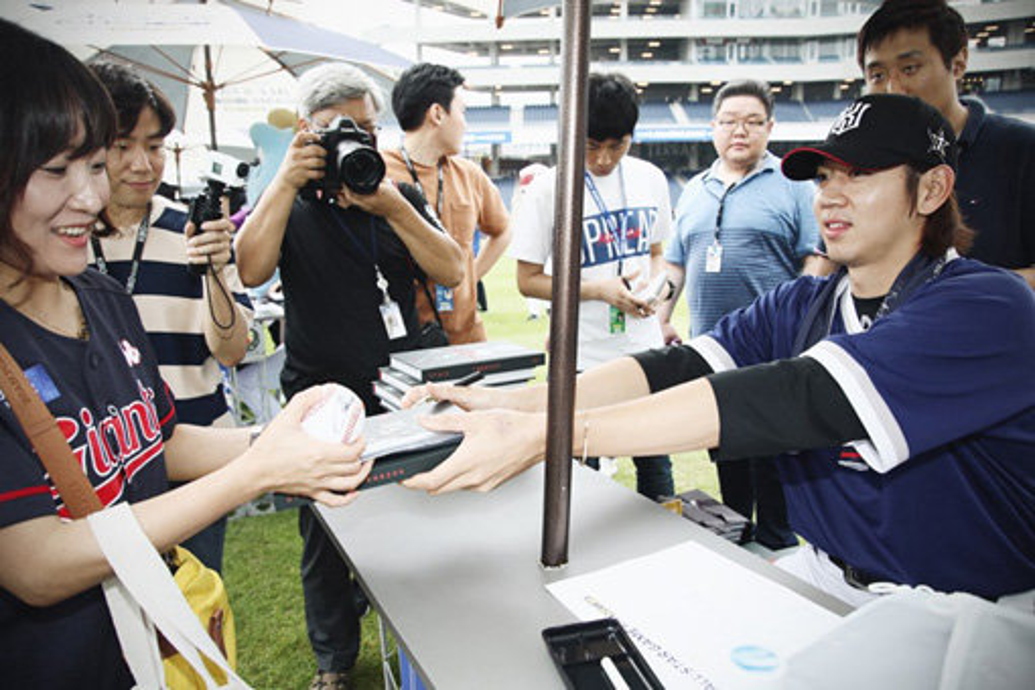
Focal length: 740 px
In three-dimensional space, how far apart are the lanyard at 607,214 and the black baseball cap at 879,139 in metres?
1.01 m
Estimate how far from the lens the black baseball cap at 879,139 is. Report lengths in metres.
1.04 m
